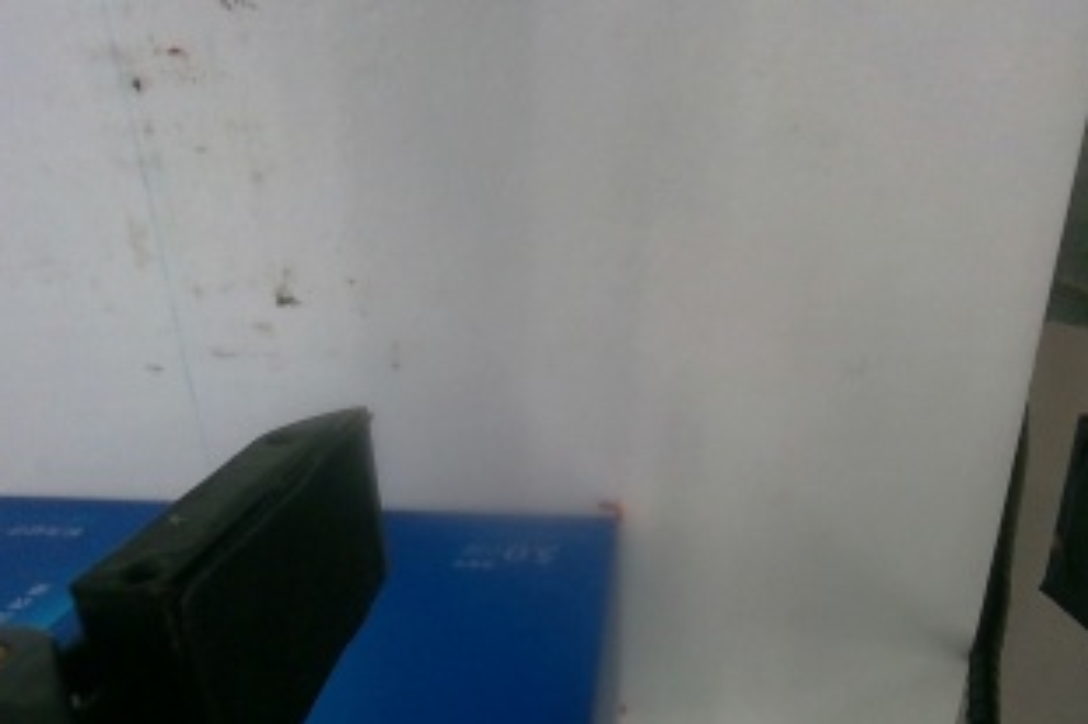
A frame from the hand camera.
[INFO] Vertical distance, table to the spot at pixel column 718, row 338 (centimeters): 0.0
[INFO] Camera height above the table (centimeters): 25.3
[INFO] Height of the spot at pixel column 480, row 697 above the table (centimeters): 10.0
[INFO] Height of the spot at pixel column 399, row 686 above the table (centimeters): 9.7
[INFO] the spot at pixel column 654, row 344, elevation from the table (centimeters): 0.0
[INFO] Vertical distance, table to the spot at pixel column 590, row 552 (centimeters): 2.7
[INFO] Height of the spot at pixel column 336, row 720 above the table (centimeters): 11.0
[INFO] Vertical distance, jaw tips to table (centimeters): 15.0
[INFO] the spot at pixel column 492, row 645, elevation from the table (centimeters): 7.9
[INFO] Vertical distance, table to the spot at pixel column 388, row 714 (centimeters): 10.7
